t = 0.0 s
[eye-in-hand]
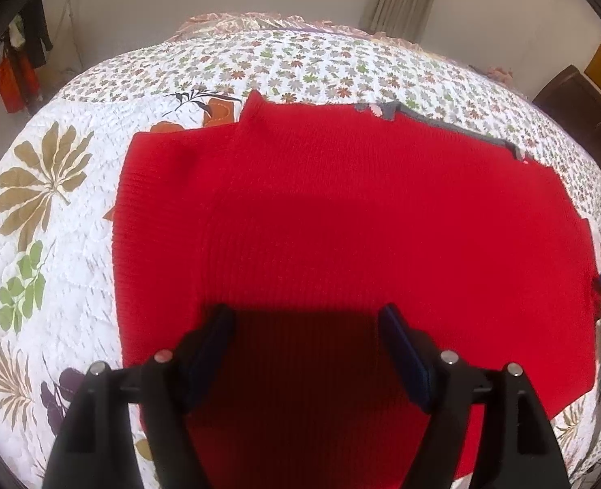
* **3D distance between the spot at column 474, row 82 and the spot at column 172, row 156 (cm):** 35.5
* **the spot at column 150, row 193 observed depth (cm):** 12.0
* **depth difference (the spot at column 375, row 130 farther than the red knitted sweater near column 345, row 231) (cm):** 3.9
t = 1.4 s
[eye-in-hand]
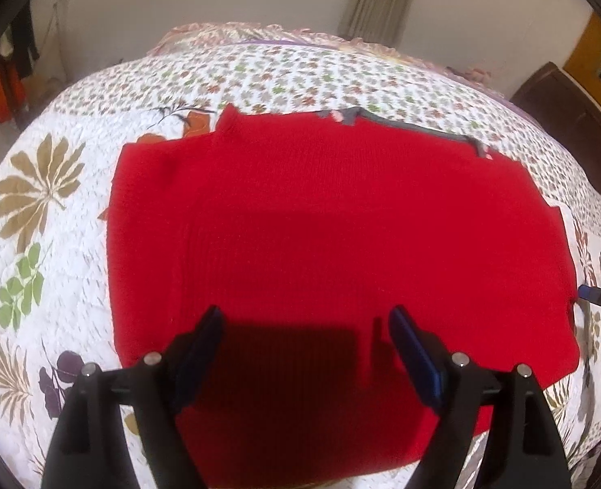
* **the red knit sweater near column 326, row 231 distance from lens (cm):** 16.3
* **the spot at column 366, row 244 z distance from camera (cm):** 16.3
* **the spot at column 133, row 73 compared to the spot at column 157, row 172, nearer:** spot at column 157, row 172
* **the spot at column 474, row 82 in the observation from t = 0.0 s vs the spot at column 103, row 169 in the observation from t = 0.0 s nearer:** spot at column 103, row 169 in the observation from t = 0.0 s
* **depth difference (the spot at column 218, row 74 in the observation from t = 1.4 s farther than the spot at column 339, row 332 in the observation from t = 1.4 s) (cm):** 8.4
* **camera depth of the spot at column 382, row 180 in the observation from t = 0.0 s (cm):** 15.6
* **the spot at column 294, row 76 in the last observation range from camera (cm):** 23.0
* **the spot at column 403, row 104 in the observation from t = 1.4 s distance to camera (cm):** 23.6
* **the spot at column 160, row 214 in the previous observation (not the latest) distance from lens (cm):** 11.9
